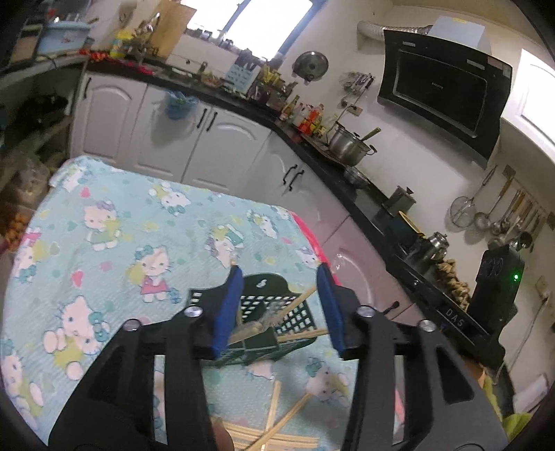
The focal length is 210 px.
Q1. is the camera less than 50 cm away from the cartoon-cat cloth at (139, 236)
A1. yes

Q2. Estimate the distance from the camera to pixel (402, 121). (Unit: cm) Leave out the unit.
A2. 112.0

Q3. Work out how much farther pixel (241, 189) lies from the camera than pixel (409, 75) does. (Unit: cm) Leave out the unit.
A3. 59.1

Q4. 18 cm — is pixel (121, 198) closer than that to the camera?
A4. no

Q5. Of the two, pixel (235, 135) and pixel (355, 229), which is closest to the camera?
A5. pixel (355, 229)

